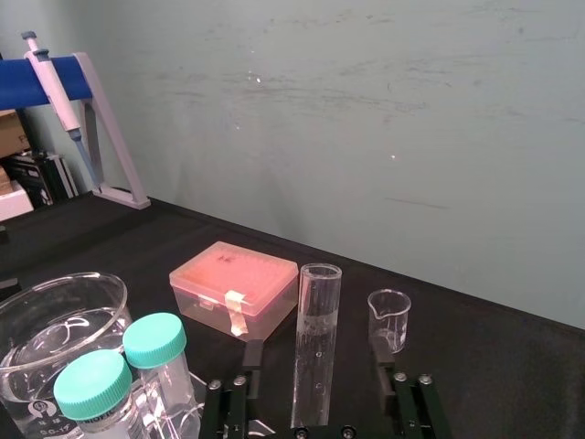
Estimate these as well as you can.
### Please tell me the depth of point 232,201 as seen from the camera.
40.6 inches

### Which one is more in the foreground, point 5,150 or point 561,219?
Point 561,219

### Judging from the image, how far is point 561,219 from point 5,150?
75.4 inches

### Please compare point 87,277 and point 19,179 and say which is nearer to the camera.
Point 87,277

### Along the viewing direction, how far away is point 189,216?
25.3 inches

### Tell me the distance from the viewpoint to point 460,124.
23.8 inches

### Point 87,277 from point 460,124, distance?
23.1 inches

